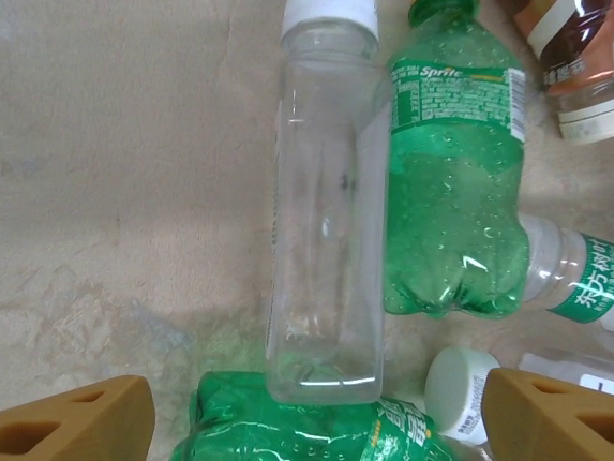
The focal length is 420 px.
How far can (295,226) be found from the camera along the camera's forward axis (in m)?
0.146

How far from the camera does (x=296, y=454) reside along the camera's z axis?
15.8 centimetres

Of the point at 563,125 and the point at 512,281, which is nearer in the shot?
the point at 512,281

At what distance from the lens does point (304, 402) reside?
0.142 meters

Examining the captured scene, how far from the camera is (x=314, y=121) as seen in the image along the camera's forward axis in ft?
0.494

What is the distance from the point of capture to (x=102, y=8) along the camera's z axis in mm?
199

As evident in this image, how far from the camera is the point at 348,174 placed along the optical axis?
0.481 ft

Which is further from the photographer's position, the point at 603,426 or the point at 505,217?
the point at 505,217

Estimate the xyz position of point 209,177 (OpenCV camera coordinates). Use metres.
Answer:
(-0.047, -0.025, 0.201)

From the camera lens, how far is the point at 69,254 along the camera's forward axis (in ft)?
0.628

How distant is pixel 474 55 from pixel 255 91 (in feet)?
0.329

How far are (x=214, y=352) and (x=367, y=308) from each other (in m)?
0.089

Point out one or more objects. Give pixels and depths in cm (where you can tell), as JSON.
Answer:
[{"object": "green Sprite bottle", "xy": [454, 165], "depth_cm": 15.6}, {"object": "clear white-capped bottle", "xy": [325, 197]}]

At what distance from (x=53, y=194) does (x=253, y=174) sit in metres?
0.092

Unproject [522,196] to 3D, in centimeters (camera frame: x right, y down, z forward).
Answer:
(11.5, -1.8, 22.2)

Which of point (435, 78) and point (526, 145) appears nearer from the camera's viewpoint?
point (435, 78)

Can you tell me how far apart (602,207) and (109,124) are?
260 mm

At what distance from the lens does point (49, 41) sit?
7.69 inches
